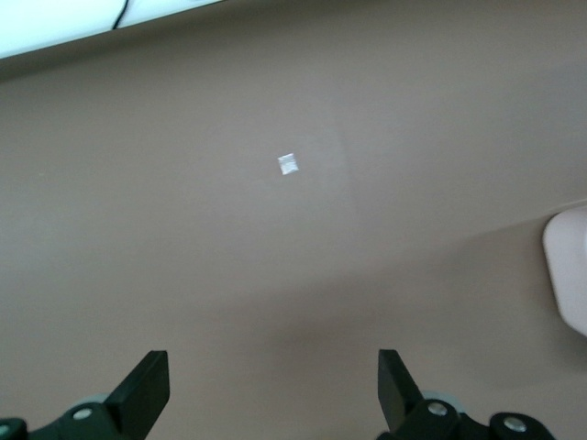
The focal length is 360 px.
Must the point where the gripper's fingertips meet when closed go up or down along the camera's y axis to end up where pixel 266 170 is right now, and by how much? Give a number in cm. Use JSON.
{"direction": "up", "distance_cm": 14.8}

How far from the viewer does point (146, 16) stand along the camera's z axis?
0.552 m

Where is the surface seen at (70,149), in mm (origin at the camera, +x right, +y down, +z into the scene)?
(-370, -121, 577)

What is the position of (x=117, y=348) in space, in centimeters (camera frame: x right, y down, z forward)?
(-30.1, 21.0, 59.4)

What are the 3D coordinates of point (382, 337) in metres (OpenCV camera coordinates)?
(0.139, 0.186, 0.578)

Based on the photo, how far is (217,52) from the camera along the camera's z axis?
0.560 meters

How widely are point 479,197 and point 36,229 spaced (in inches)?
28.54

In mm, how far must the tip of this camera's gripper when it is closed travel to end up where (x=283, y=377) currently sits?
465

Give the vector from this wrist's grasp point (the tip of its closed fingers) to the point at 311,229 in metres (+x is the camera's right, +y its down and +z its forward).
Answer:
(0.034, -0.053, 0.407)

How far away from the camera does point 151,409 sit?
135 mm

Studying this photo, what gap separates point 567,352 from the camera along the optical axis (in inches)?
22.29

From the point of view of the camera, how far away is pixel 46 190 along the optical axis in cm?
58.2

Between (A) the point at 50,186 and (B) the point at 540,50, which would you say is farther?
(A) the point at 50,186

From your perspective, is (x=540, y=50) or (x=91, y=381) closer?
(x=540, y=50)

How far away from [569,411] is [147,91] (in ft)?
2.803

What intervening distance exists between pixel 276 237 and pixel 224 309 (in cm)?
14.7

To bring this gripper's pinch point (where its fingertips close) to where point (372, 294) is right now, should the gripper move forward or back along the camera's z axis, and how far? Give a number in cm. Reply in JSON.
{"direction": "forward", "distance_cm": 41.0}

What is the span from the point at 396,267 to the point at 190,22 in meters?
0.509

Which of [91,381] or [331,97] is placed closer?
[331,97]

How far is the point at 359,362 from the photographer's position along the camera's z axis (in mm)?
581

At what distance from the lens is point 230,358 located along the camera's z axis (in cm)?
58.9

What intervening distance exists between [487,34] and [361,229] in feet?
1.171

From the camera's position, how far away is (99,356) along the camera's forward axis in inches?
23.49

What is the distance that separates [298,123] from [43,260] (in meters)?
0.482

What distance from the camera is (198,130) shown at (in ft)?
1.863
